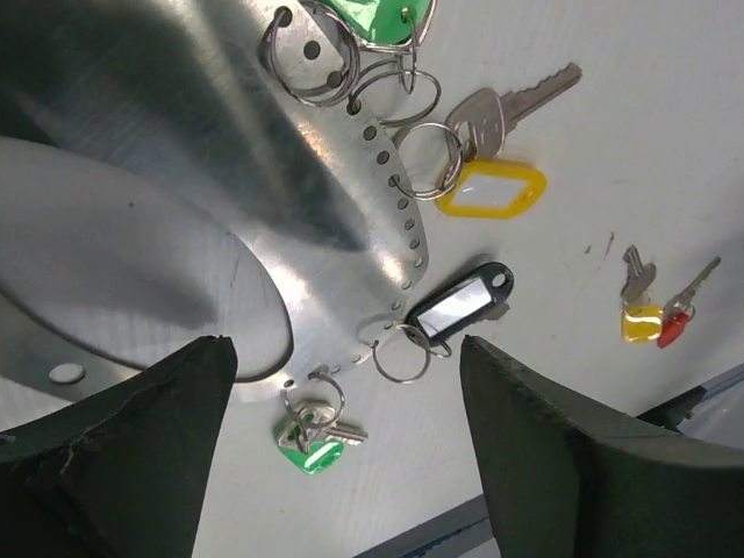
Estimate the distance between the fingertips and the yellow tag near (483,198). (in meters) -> 0.063
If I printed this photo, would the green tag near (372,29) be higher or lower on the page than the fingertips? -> higher
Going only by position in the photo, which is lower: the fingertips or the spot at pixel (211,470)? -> the spot at pixel (211,470)
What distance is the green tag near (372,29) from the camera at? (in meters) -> 0.102
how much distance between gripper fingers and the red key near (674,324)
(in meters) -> 0.335
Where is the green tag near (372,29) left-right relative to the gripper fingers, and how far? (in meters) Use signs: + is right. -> +0.006
